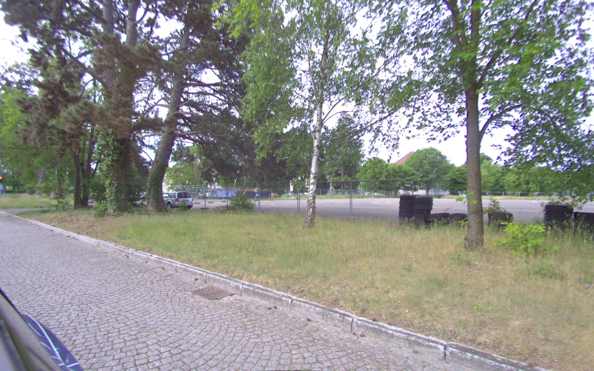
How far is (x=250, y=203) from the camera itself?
18319 mm

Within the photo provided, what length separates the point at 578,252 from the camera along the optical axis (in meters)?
5.76

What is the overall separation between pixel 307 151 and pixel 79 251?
25.2 feet

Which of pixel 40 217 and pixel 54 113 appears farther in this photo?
pixel 40 217

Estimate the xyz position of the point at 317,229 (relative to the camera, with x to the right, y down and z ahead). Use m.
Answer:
(0.77, 1.36, 9.55)

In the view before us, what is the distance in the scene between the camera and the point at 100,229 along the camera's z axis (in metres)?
10.9

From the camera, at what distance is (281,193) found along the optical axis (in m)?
16.7

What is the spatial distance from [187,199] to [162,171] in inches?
290

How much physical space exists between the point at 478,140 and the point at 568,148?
310 centimetres

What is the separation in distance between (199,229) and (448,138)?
724 centimetres

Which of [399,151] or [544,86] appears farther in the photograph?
[399,151]

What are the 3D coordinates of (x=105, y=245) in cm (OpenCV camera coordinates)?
(-533, 169, 878)

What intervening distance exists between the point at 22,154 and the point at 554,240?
85.0 ft

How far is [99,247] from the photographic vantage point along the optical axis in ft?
29.3

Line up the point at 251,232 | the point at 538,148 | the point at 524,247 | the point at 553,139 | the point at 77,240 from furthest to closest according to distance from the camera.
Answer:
the point at 77,240
the point at 251,232
the point at 538,148
the point at 553,139
the point at 524,247

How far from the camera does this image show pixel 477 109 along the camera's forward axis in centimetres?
617

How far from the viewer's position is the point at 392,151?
31.7 ft

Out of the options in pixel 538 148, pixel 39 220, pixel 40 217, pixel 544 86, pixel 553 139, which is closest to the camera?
pixel 544 86

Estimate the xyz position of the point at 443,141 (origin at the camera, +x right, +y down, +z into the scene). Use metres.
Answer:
(3.50, -0.96, 7.14)

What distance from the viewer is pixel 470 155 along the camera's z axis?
625 centimetres

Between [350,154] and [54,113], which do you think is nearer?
[350,154]

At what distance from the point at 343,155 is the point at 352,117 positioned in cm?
140

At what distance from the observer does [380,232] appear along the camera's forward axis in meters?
9.33
